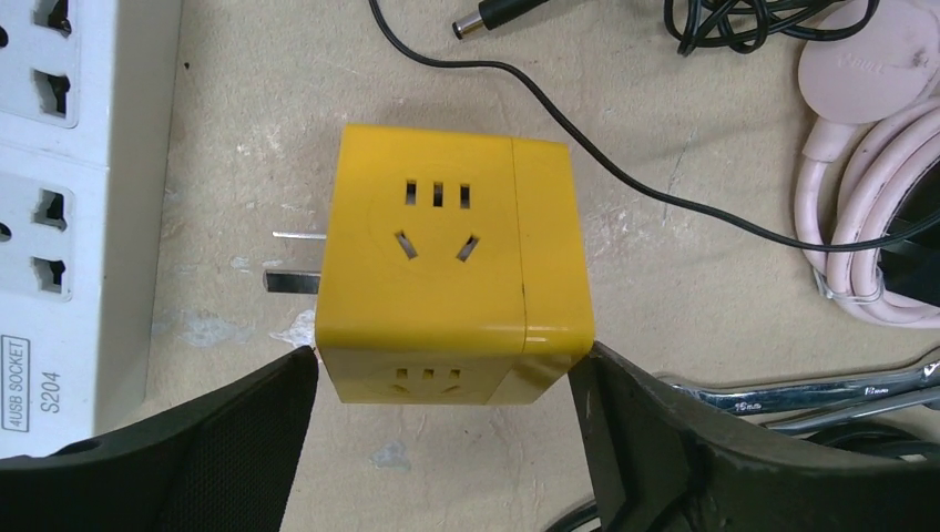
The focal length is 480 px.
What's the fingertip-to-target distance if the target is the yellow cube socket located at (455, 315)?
0.052m

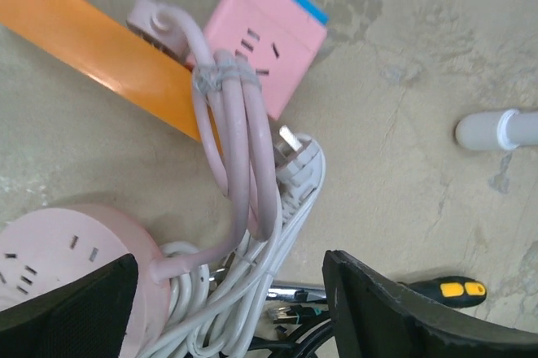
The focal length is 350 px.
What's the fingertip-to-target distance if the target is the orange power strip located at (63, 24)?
0.132m

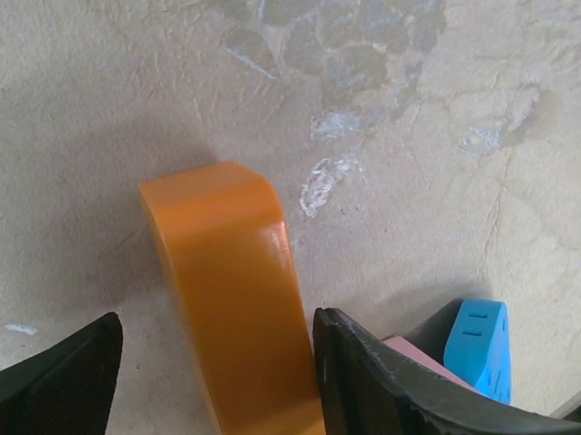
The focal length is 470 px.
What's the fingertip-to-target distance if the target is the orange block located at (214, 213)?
0.046m

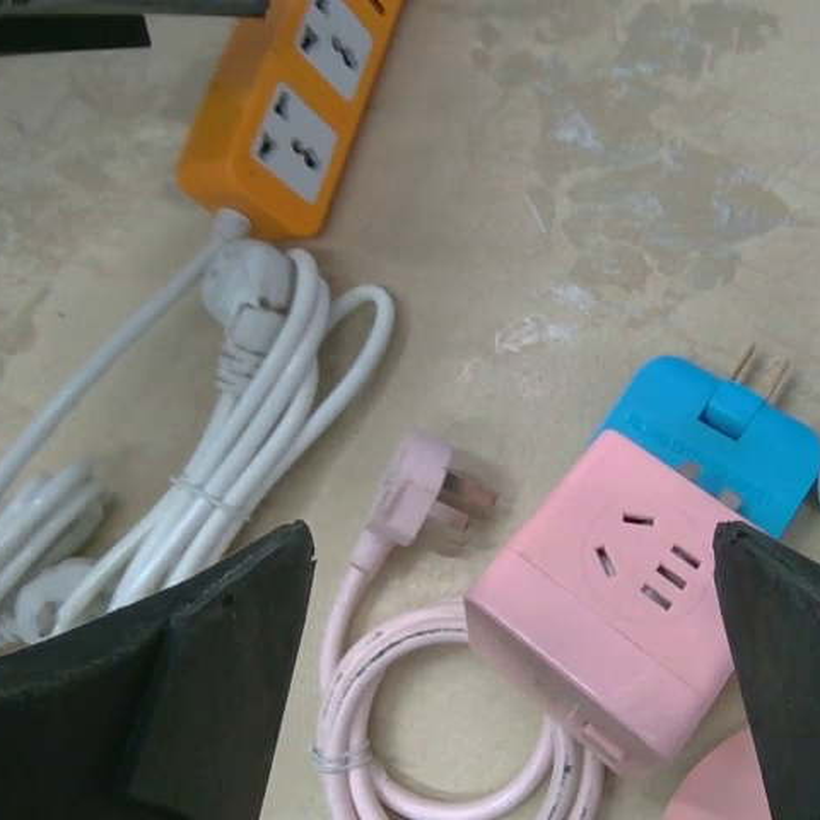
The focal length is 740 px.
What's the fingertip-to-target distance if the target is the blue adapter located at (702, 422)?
0.107m

